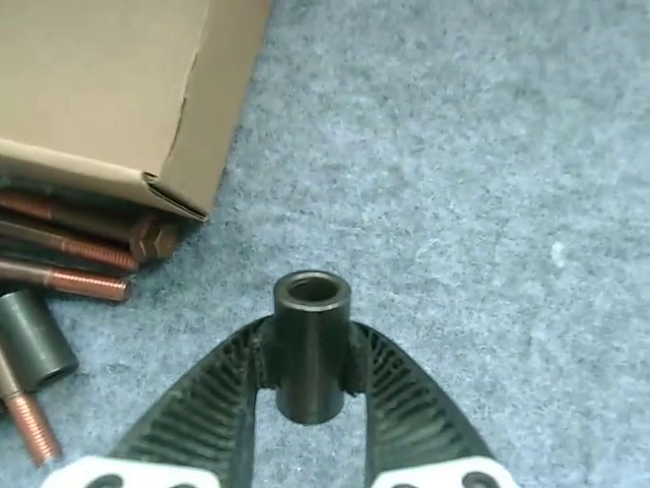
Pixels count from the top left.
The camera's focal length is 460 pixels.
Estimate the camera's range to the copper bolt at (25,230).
17.4 centimeters.
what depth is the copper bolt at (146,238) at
16.4 centimeters.
